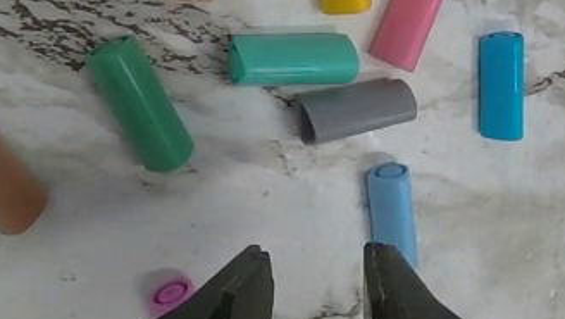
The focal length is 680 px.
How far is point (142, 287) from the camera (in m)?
0.173
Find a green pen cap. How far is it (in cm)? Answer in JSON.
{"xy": [123, 71], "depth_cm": 14.5}
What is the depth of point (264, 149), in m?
0.176
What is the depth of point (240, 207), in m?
0.179
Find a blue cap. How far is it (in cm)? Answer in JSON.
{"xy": [502, 95], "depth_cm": 19.5}
